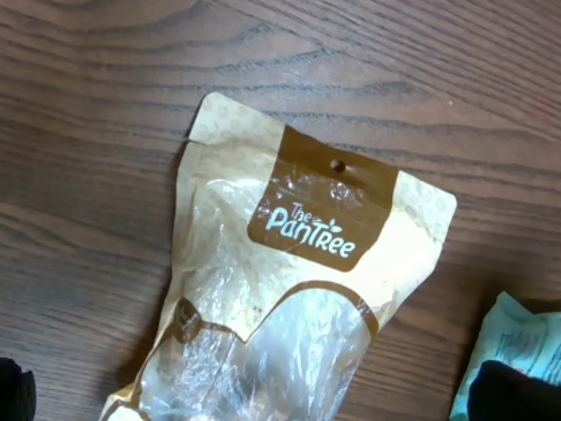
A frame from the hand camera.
Prompt: If a curtain were drawn across the photo starting from the left edge, would the teal-green plastic packet at (541,343) be hidden before the centre is?
Response: no

Prompt: Suppose the image is cut in two down the middle and only the right piece is saved. Is the teal-green plastic packet at (541,343) in the saved piece?
Response: yes

